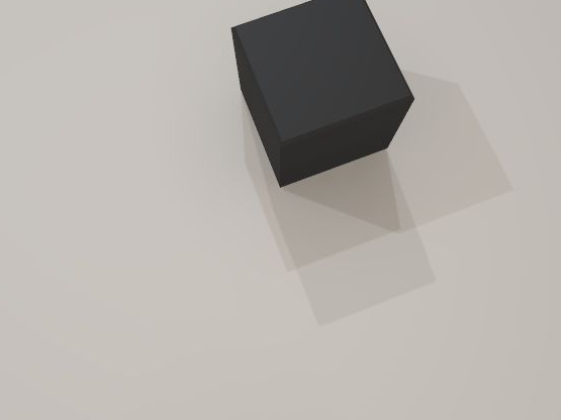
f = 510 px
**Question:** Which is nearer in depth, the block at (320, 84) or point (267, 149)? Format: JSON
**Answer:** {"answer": "block at (320, 84)"}

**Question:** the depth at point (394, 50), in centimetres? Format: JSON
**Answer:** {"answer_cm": 17.6}

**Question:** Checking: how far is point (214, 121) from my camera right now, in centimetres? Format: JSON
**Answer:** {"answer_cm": 17.0}

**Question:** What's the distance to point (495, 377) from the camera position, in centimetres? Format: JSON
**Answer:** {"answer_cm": 15.0}

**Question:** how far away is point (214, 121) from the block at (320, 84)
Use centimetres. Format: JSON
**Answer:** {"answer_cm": 4.9}

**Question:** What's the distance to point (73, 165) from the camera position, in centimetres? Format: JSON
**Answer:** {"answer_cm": 16.6}

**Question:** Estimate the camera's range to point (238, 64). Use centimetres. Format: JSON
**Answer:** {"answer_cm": 15.2}

